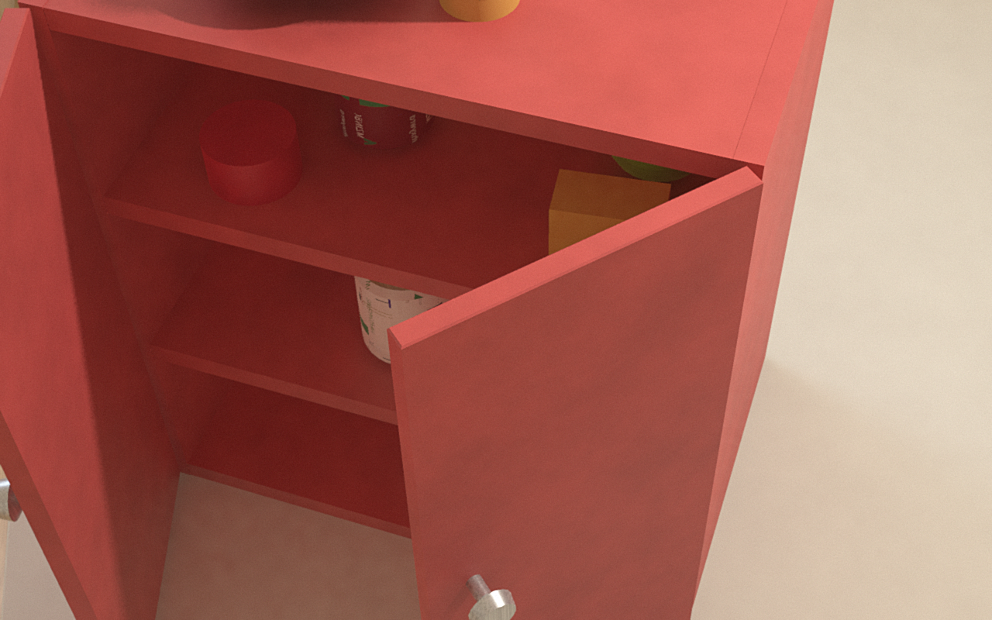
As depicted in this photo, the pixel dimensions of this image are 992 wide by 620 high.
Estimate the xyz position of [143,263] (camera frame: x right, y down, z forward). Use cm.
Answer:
(-24.1, -3.2, 101.9)

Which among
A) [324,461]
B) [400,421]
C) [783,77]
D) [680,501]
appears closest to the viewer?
[400,421]

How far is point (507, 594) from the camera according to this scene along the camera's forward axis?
2.754 ft

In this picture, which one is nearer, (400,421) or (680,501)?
(400,421)

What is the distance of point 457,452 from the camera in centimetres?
75.2

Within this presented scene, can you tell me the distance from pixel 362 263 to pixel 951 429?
55.0 centimetres

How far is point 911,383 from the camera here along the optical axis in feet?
4.034

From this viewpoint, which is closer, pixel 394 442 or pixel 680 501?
pixel 680 501

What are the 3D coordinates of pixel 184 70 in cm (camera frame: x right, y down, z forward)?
(-21.1, -16.2, 100.9)

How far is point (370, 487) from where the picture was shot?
1.156m

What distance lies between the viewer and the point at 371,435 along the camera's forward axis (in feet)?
3.893

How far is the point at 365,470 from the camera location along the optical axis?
45.90 inches

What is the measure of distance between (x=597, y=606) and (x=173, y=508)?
14.65 inches

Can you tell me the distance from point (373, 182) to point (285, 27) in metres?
0.157

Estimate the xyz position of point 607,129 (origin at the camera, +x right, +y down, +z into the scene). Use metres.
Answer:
(0.056, -0.091, 0.756)

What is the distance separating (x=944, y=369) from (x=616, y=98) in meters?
0.583

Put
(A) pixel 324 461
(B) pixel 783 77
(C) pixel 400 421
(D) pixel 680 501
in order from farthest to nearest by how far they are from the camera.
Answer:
(A) pixel 324 461
(D) pixel 680 501
(B) pixel 783 77
(C) pixel 400 421

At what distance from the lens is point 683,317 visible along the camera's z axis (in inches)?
30.64

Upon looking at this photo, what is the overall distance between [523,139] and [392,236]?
118 millimetres

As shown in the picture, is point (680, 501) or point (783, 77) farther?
point (680, 501)

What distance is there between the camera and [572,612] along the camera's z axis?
0.956 meters

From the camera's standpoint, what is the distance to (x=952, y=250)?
132.3cm

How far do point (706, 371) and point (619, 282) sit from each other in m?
0.131
